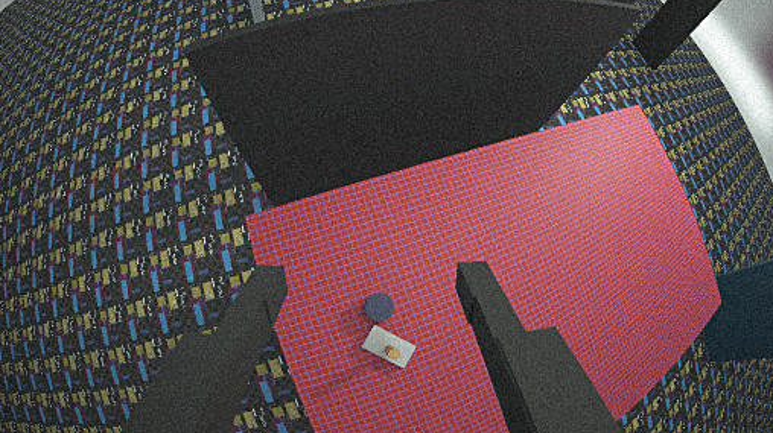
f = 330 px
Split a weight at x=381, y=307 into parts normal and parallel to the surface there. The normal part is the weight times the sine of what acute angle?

Approx. 90°

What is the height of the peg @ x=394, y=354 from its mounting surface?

Approx. 5.6 cm

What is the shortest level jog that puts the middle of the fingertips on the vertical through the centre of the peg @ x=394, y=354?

Approx. 10.0 cm

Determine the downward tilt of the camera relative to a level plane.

Approx. 72°

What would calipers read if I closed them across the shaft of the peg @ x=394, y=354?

Approx. 1.8 cm

